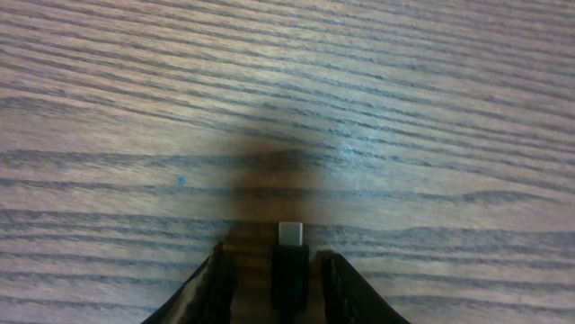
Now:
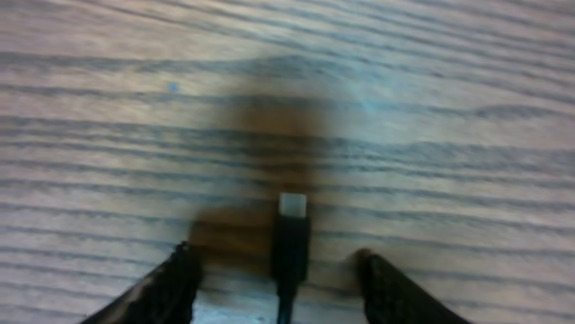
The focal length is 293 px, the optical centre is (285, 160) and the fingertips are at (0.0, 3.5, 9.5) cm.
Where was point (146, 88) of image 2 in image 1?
[155, 181]
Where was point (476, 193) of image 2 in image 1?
[472, 275]
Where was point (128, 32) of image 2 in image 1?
[140, 130]
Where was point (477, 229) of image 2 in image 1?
[476, 310]
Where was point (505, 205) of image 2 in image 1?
[500, 287]
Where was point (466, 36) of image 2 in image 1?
[449, 129]
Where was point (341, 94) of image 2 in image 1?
[338, 184]
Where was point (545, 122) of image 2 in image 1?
[529, 206]
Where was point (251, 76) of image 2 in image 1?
[253, 170]
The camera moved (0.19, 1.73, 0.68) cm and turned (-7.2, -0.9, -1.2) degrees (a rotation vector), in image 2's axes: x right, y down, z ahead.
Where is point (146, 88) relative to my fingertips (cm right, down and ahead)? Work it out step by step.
Same point in image 1: (155, 181)
Lens distortion: small
Without the rotation = (155, 181) rotated by (7.2, 0.9, 1.2) degrees = (161, 141)
Shift in y = 141 - 88 = 53 px
Pixels from centre = 141 - 160 = -19 px
Depth = (focal length * move down - pixels from centre * move ahead) / shift = (293 * 1.73 - (-19) * 0.68) / 53 = (506.89 - (-12.92)) / 53 = 519.81 / 53 = 9.8 cm
Right of the camera = (x - centre x) * depth / focal length = (146 - 285) * 9.8 / 293 = -4.6 cm
Down from the camera = (y - centre y) * depth / focal length = (88 - 160) * 9.8 / 293 = -2.4 cm
From the fingertips = (right, down, depth) - fingertips = (-4.6, -2.4, 9.8) - (0.0, 3.5, 9.5) = (-4.6, -5.9, 0.3) cm
If I closed now, would that point be between the fingertips? no
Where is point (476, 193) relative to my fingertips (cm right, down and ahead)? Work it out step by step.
Same point in image 1: (472, 275)
Lens distortion: small
Without the rotation = (472, 275) rotated by (7.2, 0.9, 1.2) degrees = (469, 239)
Shift in y = 239 - 193 = 46 px
Pixels from centre = 239 - 160 = 79 px
Depth = (focal length * move down - pixels from centre * move ahead) / shift = (293 * 1.73 - 79 * 0.68) / 46 = (506.89 - 53.72) / 46 = 453.17 / 46 = 9.9 cm
Right of the camera = (x - centre x) * depth / focal length = (476 - 285) * 9.9 / 293 = 6.5 cm
Down from the camera = (y - centre y) * depth / focal length = (193 - 160) * 9.9 / 293 = 1.1 cm
From the fingertips = (right, down, depth) - fingertips = (6.5, 1.1, 9.9) - (0.0, 3.5, 9.5) = (6.5, -2.4, 0.4) cm
If I closed now, would that point be between the fingertips? no
